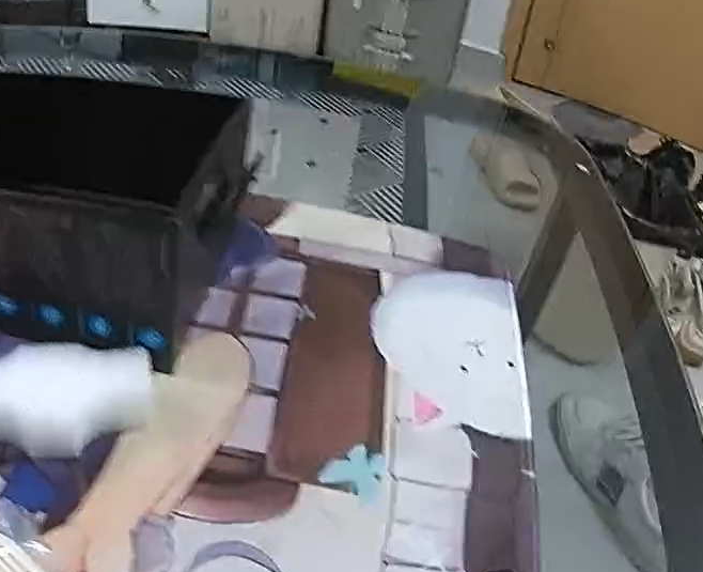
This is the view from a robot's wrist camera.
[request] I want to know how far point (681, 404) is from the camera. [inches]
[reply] 12.8 inches.
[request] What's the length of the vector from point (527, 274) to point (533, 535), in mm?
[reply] 180 millimetres.
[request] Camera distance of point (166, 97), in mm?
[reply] 299 millimetres.
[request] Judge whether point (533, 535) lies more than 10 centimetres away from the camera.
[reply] Yes.
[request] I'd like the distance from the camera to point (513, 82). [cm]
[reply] 210.6 centimetres.
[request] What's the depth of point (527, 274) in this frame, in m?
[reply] 0.379 metres.
